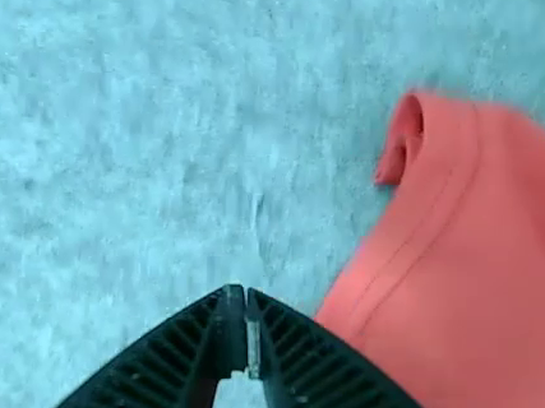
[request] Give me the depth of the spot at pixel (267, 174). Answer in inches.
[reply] It's about 7.2 in away.
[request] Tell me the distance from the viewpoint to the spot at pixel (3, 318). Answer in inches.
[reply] It's roughly 7.5 in from the lens.
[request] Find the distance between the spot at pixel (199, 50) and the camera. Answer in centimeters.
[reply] Maybe 17.2 cm.
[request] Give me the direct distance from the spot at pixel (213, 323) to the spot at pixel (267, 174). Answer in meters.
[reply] That's roughly 0.075 m.
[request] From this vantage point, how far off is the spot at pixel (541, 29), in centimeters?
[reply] Estimated at 18.1 cm.
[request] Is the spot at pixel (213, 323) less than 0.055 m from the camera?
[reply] Nope
